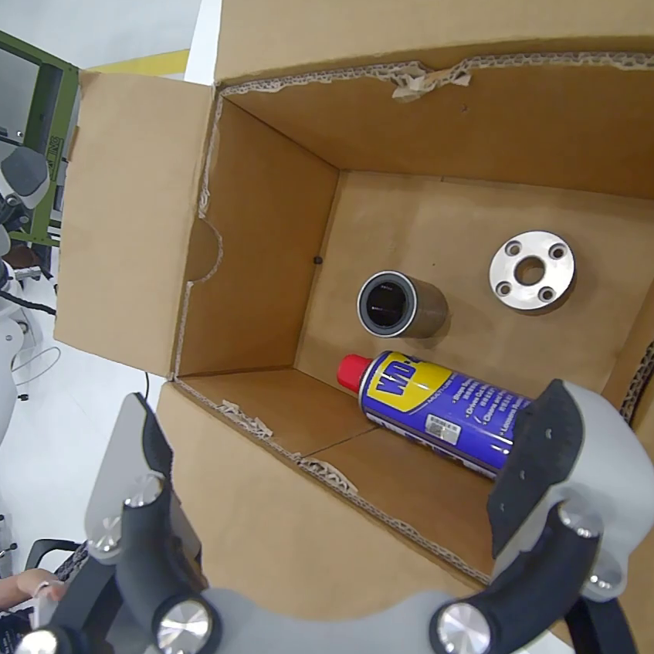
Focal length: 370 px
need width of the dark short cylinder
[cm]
Around 4.7 cm across.

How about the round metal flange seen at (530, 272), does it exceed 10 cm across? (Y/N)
N.

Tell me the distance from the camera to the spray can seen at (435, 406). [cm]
Close to 27.7 cm.

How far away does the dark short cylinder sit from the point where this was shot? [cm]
I'd estimate 30.8 cm.

